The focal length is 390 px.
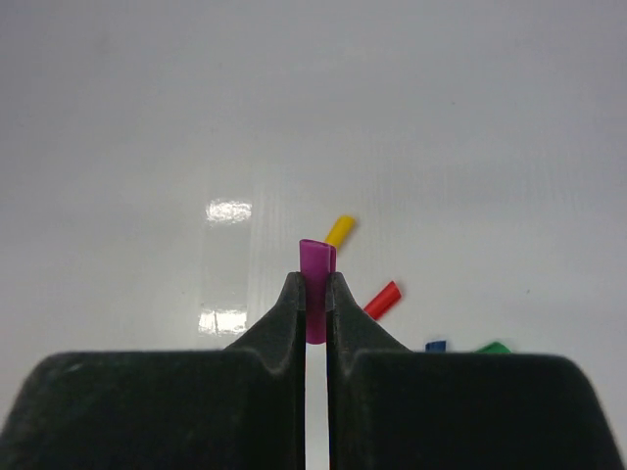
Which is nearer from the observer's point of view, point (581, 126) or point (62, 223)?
point (581, 126)

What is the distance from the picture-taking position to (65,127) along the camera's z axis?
441 mm

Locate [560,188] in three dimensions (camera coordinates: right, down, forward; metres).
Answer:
(0.182, -0.039, 0.288)

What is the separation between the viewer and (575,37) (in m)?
0.306

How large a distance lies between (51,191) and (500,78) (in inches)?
18.55

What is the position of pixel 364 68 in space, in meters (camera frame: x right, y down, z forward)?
(0.041, -0.158, 0.352)

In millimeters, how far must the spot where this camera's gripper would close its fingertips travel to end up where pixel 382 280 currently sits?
170

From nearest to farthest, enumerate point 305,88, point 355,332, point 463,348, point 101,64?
point 355,332 < point 463,348 < point 305,88 < point 101,64

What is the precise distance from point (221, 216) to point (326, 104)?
0.470 ft

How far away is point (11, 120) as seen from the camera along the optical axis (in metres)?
0.468

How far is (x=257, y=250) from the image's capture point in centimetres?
34.5

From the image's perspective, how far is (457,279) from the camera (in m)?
0.296

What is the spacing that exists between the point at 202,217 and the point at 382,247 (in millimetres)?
173

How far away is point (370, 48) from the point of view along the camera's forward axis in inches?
13.97

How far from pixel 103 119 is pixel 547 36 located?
17.58 inches

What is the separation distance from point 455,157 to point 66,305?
15.82 inches

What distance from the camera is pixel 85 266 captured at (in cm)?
39.2

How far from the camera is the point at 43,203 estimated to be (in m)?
0.426

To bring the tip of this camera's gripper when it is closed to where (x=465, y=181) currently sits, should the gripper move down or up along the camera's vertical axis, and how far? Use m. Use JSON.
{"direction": "up", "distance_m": 0.063}

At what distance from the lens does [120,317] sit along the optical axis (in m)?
0.370

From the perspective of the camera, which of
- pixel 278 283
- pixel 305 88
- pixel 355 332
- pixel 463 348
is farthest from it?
pixel 305 88

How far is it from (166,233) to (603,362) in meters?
0.374

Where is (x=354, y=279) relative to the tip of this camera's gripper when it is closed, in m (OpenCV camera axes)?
(0.029, 0.017, 0.167)

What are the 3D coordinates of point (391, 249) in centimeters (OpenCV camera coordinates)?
(5.8, 0.7, 31.4)

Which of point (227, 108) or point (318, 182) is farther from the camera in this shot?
point (227, 108)

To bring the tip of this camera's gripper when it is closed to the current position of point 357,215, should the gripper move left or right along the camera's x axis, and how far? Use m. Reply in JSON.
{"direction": "right", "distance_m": 0.033}
